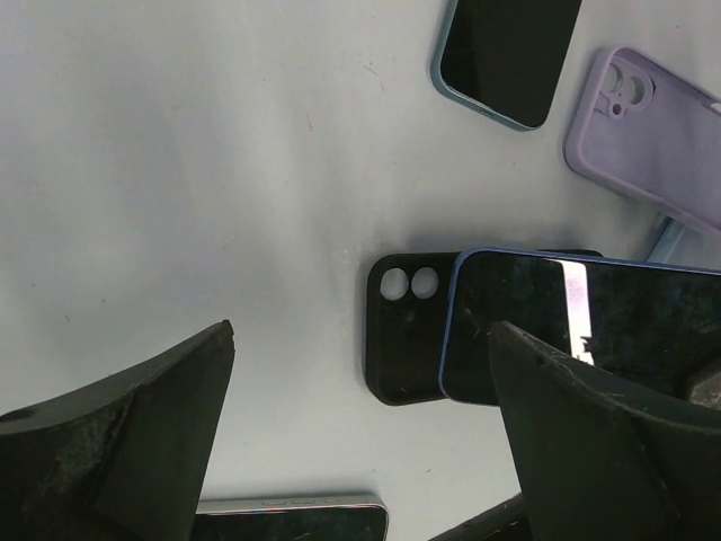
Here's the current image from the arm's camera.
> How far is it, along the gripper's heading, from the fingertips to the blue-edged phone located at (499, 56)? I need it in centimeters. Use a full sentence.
For the fingertips to be even with the blue-edged phone located at (499, 56), the arm must advance 14.2 cm.
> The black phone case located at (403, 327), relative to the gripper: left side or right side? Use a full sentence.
To center on the black phone case located at (403, 327), the arm must translate right.
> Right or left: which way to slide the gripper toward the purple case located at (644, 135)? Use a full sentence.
Aligning the TCP with the purple case located at (644, 135) requires a shift to the right.
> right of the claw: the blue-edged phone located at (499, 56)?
Yep.
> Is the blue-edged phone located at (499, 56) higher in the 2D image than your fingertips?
Yep.
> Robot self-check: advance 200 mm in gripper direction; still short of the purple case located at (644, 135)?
Nope.
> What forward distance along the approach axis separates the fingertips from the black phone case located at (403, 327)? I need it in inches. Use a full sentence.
Ignoring sideways offset, the black phone case located at (403, 327) is ahead of the fingertips along the approach axis by 1.5 in.
